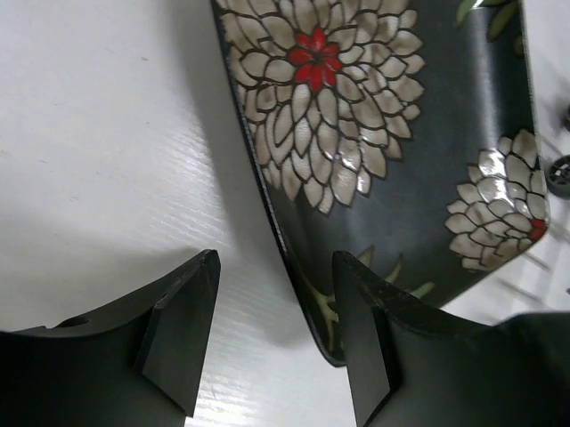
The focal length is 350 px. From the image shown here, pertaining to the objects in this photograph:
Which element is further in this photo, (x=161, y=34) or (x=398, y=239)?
(x=398, y=239)

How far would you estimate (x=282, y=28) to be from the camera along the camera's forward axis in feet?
0.486

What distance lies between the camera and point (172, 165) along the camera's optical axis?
0.145 meters

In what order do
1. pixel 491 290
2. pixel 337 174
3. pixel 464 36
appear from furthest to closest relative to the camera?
pixel 491 290 > pixel 464 36 > pixel 337 174

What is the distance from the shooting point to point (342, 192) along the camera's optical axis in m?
0.175

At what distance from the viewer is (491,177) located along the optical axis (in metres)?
0.221

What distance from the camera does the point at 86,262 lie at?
0.439 feet

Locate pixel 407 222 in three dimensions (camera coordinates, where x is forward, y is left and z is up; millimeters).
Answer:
(196, -68, -2)

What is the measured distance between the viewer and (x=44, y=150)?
0.409 ft

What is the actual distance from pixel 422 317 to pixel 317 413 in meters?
0.141

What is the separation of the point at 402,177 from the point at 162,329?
0.152 meters

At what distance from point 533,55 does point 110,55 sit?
0.920 ft

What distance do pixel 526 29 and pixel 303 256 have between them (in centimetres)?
23.9

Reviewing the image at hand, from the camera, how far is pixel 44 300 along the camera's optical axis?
0.421 ft

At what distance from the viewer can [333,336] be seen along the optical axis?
157 millimetres

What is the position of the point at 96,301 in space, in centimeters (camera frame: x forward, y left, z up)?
(13.6, 7.5, -3.3)

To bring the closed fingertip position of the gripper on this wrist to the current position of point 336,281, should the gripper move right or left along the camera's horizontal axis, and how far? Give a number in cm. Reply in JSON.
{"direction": "right", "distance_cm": 2.7}

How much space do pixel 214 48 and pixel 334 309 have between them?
5.03 inches

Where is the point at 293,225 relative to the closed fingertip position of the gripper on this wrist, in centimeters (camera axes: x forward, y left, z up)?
(0.6, -0.8, 1.3)

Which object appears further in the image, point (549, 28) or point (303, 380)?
point (549, 28)

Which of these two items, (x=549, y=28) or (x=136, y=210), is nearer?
(x=136, y=210)

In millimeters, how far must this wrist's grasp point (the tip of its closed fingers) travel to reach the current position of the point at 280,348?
56

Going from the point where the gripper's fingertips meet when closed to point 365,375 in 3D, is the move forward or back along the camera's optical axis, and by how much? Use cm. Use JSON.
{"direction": "back", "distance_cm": 5.7}

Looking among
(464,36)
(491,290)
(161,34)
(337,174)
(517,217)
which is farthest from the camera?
(491,290)

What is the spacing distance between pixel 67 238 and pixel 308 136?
4.28 inches

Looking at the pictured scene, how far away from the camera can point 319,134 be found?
0.167 meters

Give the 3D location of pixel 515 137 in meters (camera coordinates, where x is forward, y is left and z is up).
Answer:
(0.218, -0.144, 0.051)
